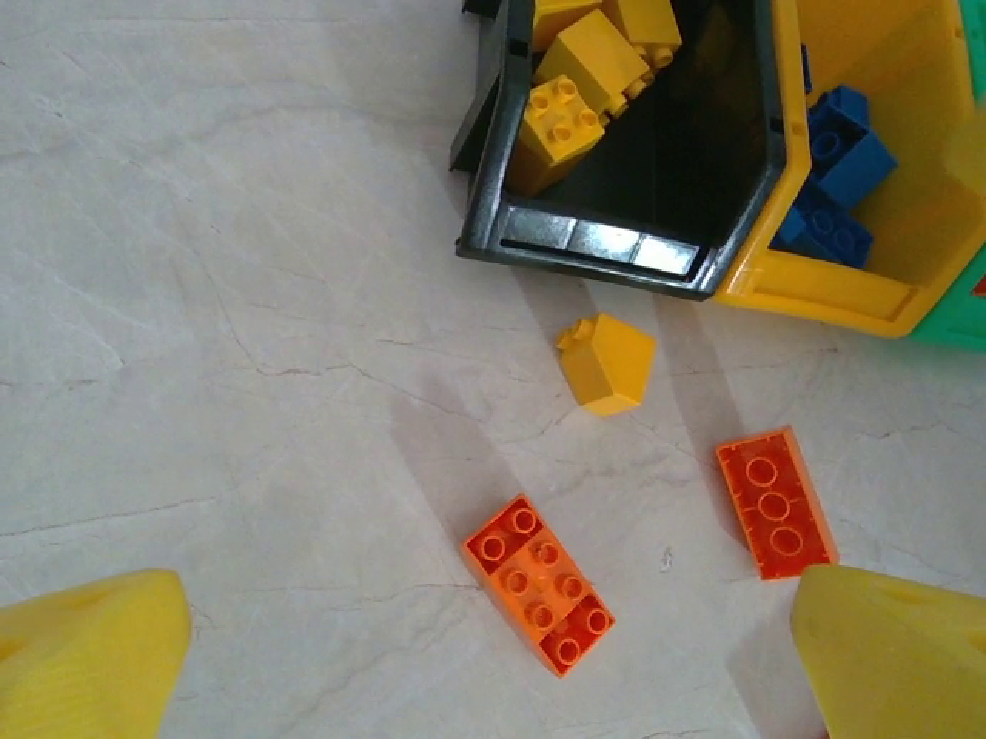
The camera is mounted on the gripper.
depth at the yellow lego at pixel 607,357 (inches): 10
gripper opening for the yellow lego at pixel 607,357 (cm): 4
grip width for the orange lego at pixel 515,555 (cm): 3
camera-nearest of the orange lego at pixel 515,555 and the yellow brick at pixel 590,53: orange lego
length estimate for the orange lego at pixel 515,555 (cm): 6
